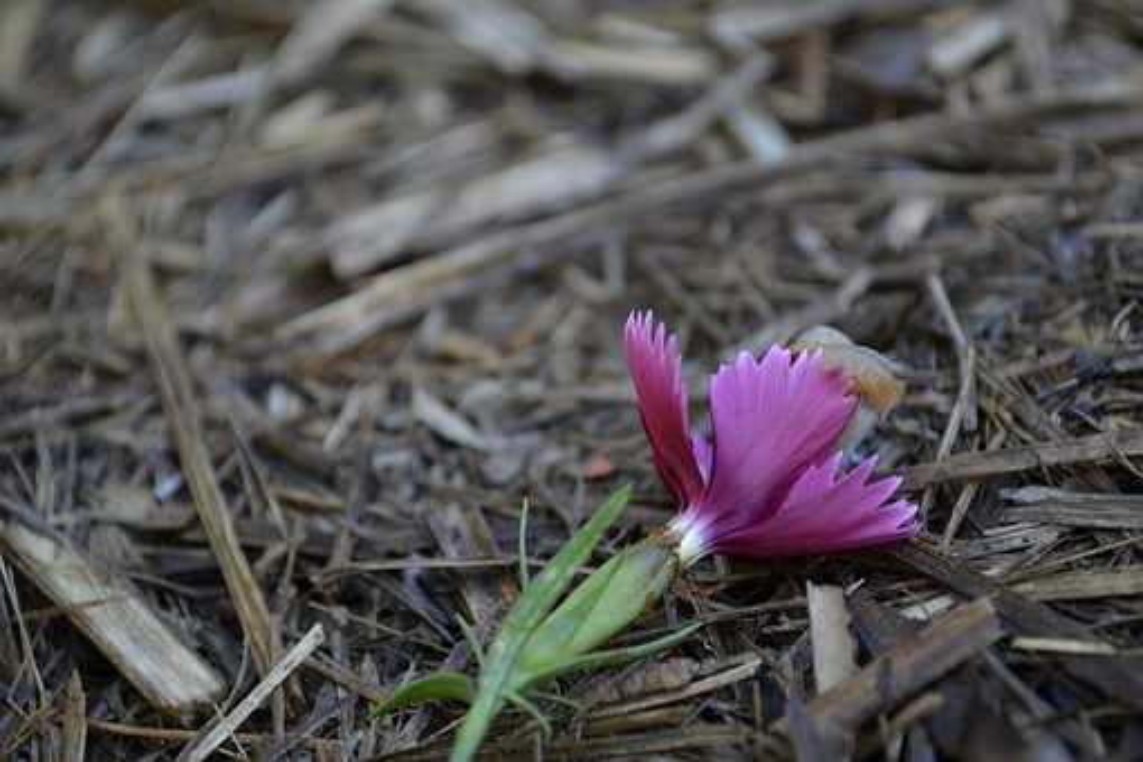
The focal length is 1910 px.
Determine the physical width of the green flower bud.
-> 0.2 inches
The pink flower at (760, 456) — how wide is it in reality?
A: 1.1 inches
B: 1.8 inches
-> A
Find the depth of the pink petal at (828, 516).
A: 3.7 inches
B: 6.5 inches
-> B
